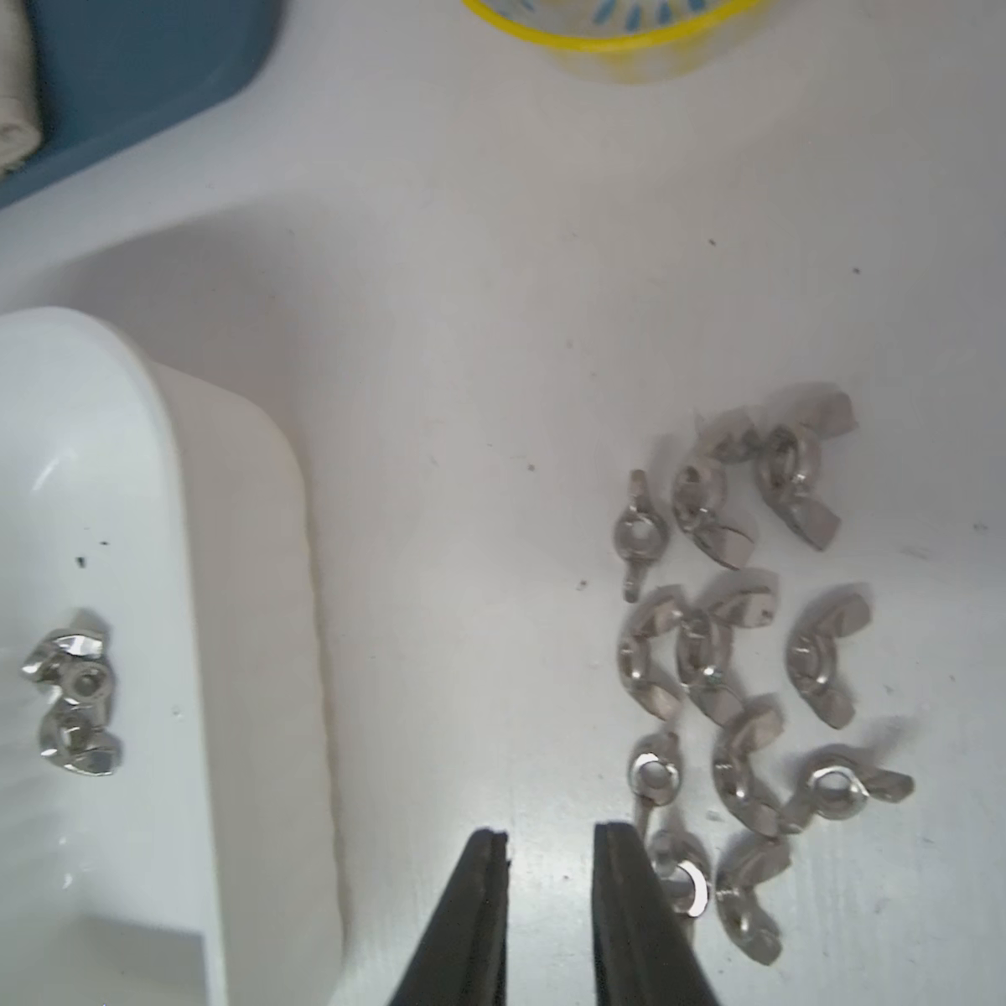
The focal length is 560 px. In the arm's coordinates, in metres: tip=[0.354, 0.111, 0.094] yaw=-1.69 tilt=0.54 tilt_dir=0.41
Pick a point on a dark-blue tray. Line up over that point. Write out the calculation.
Dark-blue tray: pixel (140, 64)
Going straight down, the gripper lands at: (584, 692)
Error right in the image ≈ -0.170 m
Error up in the image ≈ 0.210 m
Image right, in the arm's axes = (cos(yaw), sin(yaw)) = (cos(-1.69), sin(-1.69)) = (-0.119, -0.993)
Image up, in the arm's axes = (-sin(yaw), cos(yaw)) = (0.993, -0.119)
Move = error right × image right + error up × image up = -0.170 × (-0.119, -0.993) + 0.210 × (0.993, -0.119) = (0.229, 0.144) m
New position = tip + move = (0.354, 0.111) + (0.229, 0.144) = (0.583, 0.255) m
Length of the move = √(0.229² + 0.144²) = 0.271 m
Lined up already (within 0.02 m)? 0.271 ≥ 0.02, so no
